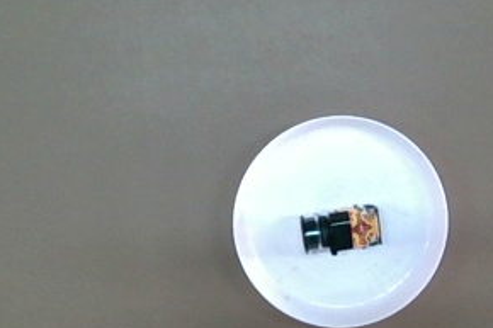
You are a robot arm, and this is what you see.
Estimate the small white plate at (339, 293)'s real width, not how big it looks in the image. roughly 18.4cm
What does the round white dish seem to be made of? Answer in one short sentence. It looks like smooth plastic or ceramic.
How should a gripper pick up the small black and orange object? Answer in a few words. Gently, by its sides
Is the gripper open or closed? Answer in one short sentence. The gripper isn't visible in the photo, so I can't tell.
